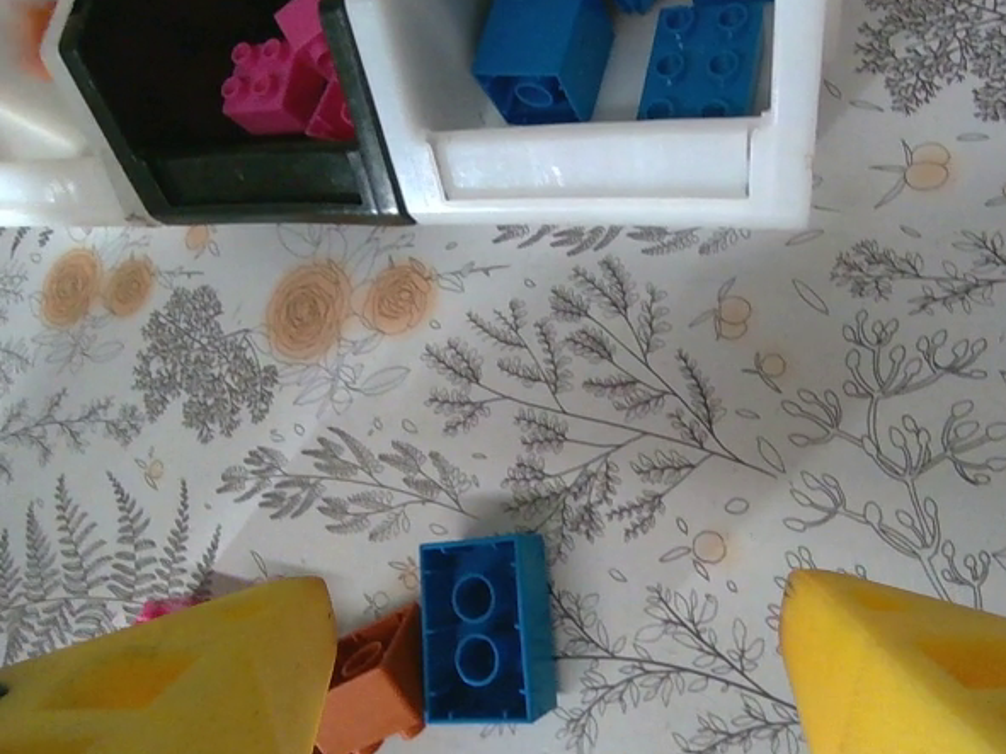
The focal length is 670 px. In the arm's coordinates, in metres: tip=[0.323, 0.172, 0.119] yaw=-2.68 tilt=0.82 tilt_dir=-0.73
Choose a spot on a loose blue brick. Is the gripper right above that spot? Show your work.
Loose blue brick: at (487, 628)
Going straight down, the gripper lands at: (691, 587)
Offset right in the picture: about -0.053 m
Offset up in the picture: about -0.010 m
Picture right, in the arm's axes = (cos(yaw), sin(yaw)) = (cos(-2.68), sin(-2.68)) = (-0.895, -0.445)
Picture up, in the arm's axes = (-sin(yaw), cos(yaw)) = (0.445, -0.895)
Move = offset right * picture right + offset up * picture up = -0.053 * (-0.895, -0.445) + (-0.010) * (0.445, -0.895) = (0.043, 0.033) m
Target = tip + move = (0.323, 0.172) + (0.043, 0.033) = (0.366, 0.205) m
Distance to move = sqrt(0.043^2 + 0.033^2) = 0.054 m
Lined up (within 0.02 m)? 0.054 >= 0.02, so no
